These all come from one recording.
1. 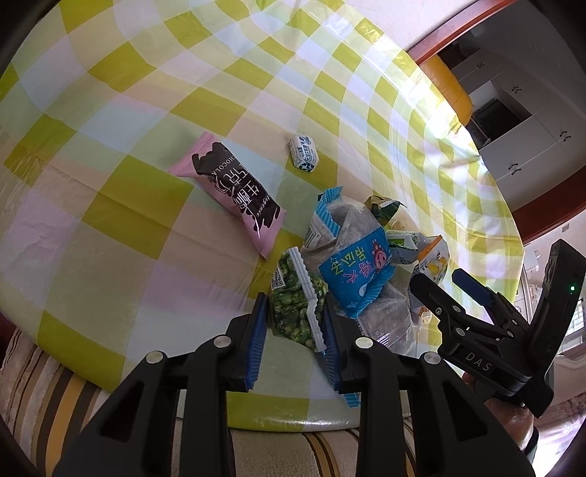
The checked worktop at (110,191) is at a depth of 10 centimeters.
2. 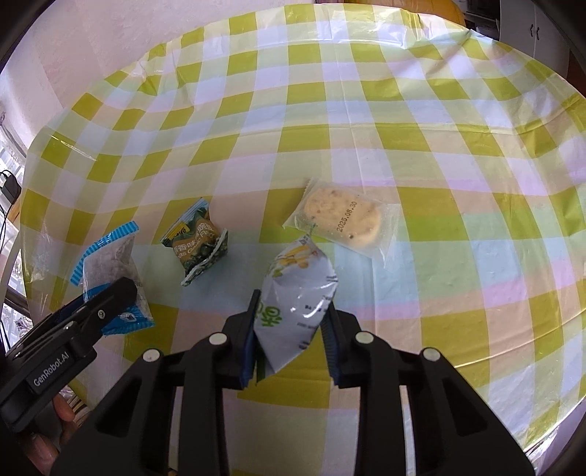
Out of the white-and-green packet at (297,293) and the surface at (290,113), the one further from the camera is the surface at (290,113).
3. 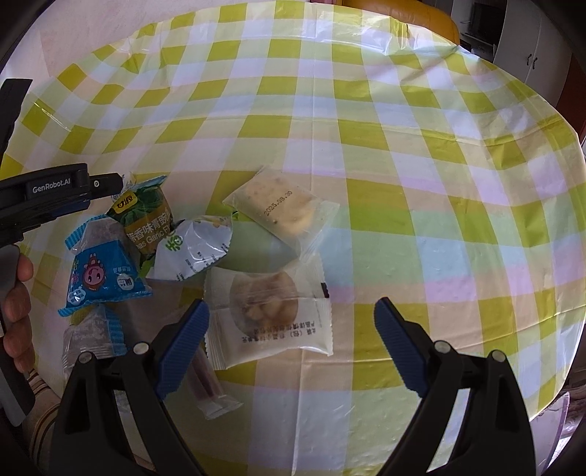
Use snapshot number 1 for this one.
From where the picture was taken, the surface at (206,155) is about 12 centimeters away.
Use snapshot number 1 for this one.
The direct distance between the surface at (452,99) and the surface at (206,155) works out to 154 centimeters.
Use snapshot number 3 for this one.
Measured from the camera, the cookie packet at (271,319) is 11 centimeters away.
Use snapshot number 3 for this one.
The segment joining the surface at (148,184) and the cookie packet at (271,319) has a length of 12 centimeters.
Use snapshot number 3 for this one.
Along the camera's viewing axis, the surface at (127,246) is 13 centimeters out.
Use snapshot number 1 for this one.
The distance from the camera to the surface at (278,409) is 11 centimeters.
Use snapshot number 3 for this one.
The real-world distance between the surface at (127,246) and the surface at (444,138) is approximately 36 centimeters.
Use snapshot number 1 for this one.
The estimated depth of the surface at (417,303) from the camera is 17 centimeters.
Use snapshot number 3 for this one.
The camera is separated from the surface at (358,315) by 13 centimeters.
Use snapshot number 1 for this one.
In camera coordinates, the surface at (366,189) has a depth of 25 centimeters.
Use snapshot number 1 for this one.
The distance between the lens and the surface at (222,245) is 13 centimeters.
